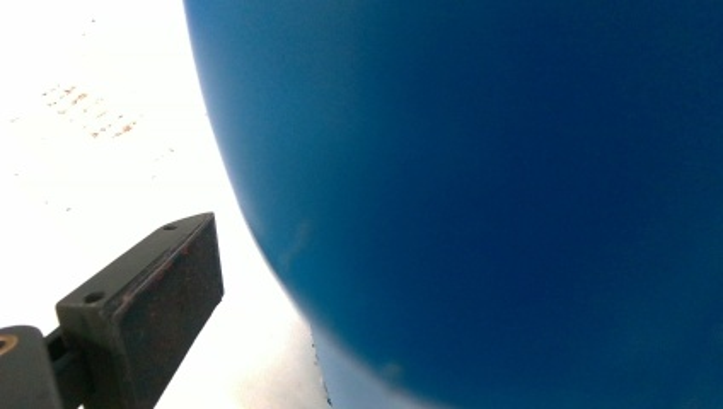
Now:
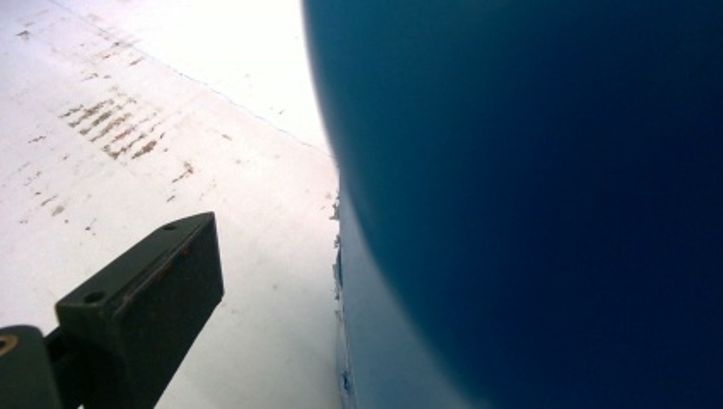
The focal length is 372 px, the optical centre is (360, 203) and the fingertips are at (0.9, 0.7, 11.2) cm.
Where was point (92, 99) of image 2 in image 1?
[70, 78]
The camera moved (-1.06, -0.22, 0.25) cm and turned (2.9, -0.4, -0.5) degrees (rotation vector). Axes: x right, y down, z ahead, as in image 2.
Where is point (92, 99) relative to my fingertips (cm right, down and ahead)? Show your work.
Same point in image 1: (70, 78)
Lens distortion: small, but the parallax is too slight for a reliable depth
Depth ≈ 24.6 cm
Right of the camera ≈ -17.9 cm
Down from the camera ≈ -7.0 cm
From the fingertips = (right, down, depth) - fingertips = (-17.9, -7.0, 24.6) - (0.9, 0.7, 11.2) = (-18.8, -7.7, 13.4) cm
Between the fingers? no
